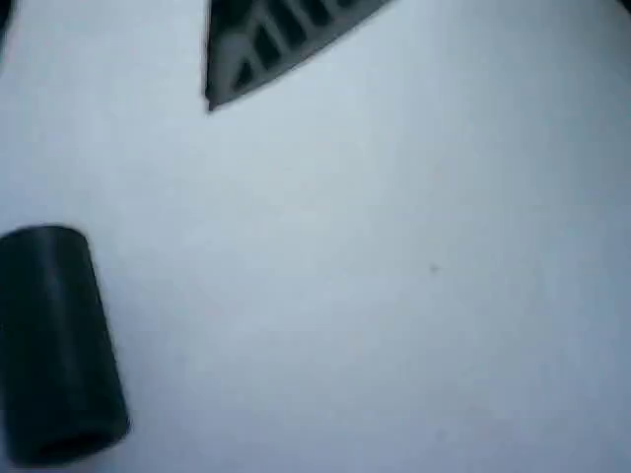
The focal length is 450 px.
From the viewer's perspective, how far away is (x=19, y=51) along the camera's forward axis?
0.576ft

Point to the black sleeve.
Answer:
(59, 345)
